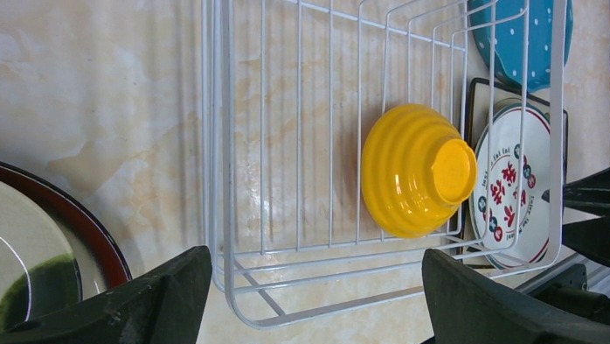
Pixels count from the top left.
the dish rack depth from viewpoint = 32.7 cm.
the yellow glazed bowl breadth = 10.1 cm.
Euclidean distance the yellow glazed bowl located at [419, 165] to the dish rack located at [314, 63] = 12.7 cm.
